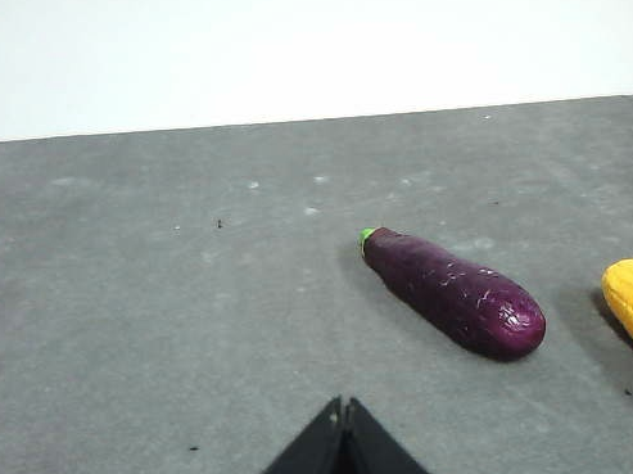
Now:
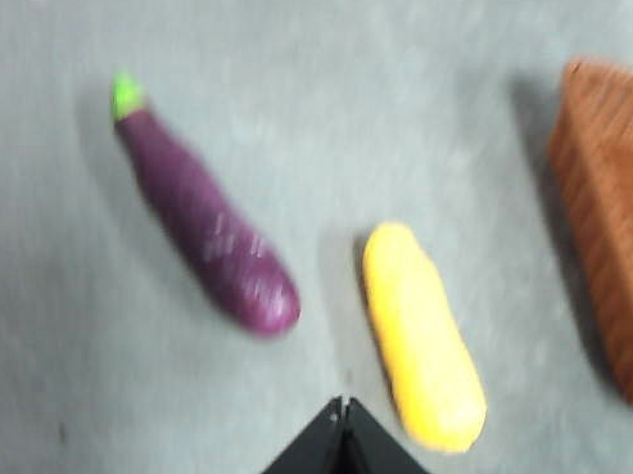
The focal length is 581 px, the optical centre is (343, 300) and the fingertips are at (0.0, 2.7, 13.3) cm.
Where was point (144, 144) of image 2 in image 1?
[383, 242]
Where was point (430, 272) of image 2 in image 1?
out of view
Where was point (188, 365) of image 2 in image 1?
[450, 391]
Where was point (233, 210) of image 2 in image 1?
[460, 260]
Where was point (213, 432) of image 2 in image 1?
[487, 437]
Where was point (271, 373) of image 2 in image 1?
[536, 391]
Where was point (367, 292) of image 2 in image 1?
[620, 321]
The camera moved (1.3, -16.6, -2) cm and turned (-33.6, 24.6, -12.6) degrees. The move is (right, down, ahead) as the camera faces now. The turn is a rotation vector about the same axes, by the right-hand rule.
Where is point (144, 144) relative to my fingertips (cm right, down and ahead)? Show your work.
Same point in image 1: (383, 242)
Lens distortion: small
Corrected for the turn = (383, 242) rotated by (33.6, -24.6, 12.6) degrees = (156, -219)
Disparity in y = -219 − 144 = -363 px
Pixels from centre = -219 − 300 = -519 px
Depth = (focal length × move down − pixels from centre × move ahead) / disparity = (581 × (-16.6) − (-519) × (-2)) / (-363) = (-9644.6 − 1038) / (-363) = -10682.6 / (-363) = 29.4 cm
Right of the camera = (x − centre x) × depth / focal length = (144 − 343) × 29.4 / 581 = -10.1 cm
Down from the camera = (y − centre y) × depth / focal length = (144 − 300) × 29.4 / 581 = -7.9 cm
Offset = (right, down, depth) − fingertips = (-10.1, -7.9, 29.4) − (0.0, 2.7, 13.3) = (-10.1, -10.6, 16.1) cm
Is that point where the fingertips would close? no
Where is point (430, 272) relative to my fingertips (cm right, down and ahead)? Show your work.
Same point in image 1: out of view, so can't triangulate
Estimated depth ≈ 34.1 cm
Right of the camera = (x − centre x) × depth / focal length = (430 − 343) × 34.1 / 581 = 5.1 cm
Down from the camera = (y − centre y) × depth / focal length = (272 − 300) × 34.1 / 581 = -1.6 cm
Offset = (right, down, depth) − fingertips = (5.1, -1.6, 34.1) − (0.0, 2.7, 13.3) = (5.1, -4.3, 20.8) cm
Is that point where the fingertips would close? no
